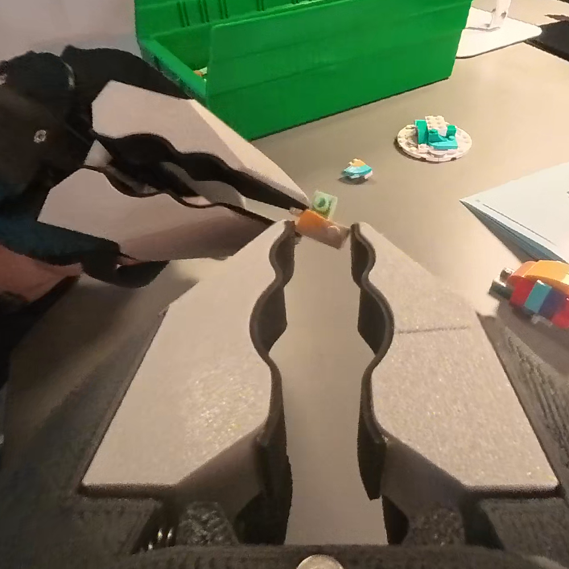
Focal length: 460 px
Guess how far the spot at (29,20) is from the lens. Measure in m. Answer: 2.476m
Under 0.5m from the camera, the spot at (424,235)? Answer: yep
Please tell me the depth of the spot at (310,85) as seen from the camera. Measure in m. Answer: 0.406m
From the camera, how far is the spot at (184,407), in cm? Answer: 7.8cm
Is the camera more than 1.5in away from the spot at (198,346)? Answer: yep
